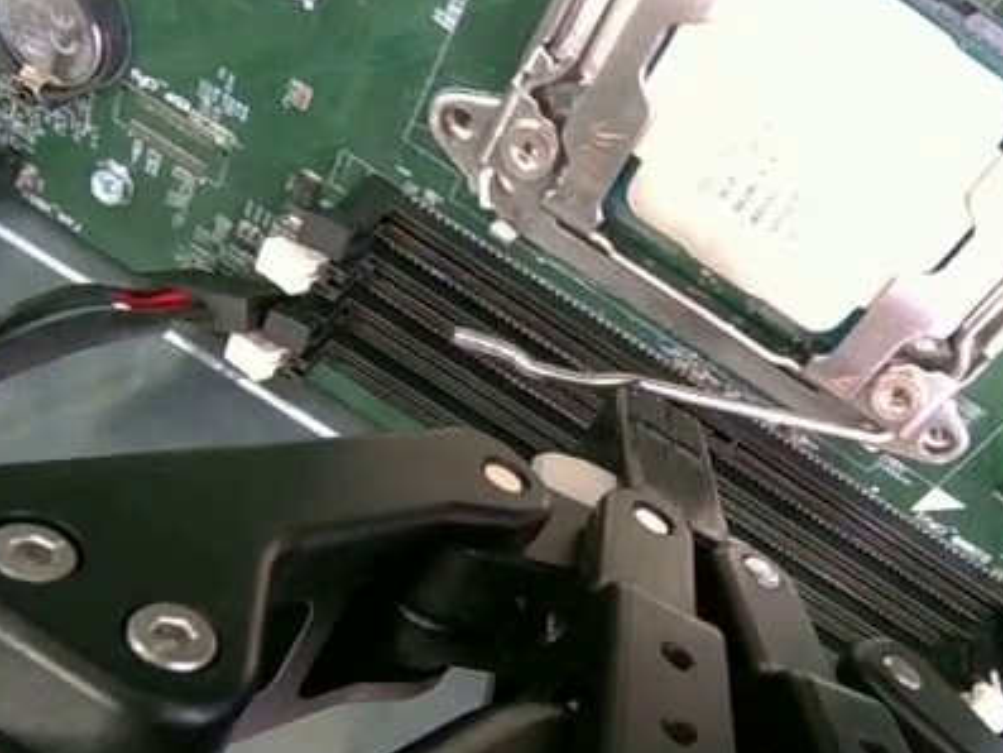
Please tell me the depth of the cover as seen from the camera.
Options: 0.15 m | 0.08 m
0.15 m
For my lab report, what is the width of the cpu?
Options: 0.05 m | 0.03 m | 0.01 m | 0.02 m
0.05 m
